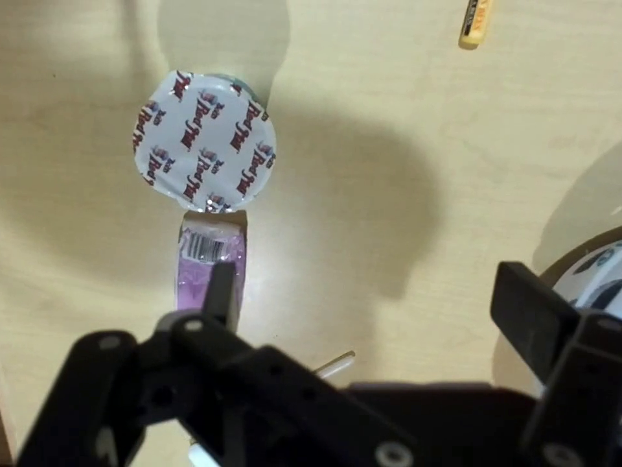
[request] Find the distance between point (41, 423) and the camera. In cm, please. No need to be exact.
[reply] 8
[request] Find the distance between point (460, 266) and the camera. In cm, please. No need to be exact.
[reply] 48
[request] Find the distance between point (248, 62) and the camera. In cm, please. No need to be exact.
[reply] 37
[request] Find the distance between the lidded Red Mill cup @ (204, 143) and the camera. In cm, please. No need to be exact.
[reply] 32
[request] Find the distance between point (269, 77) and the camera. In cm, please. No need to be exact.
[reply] 38
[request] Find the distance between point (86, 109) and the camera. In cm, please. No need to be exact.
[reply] 38
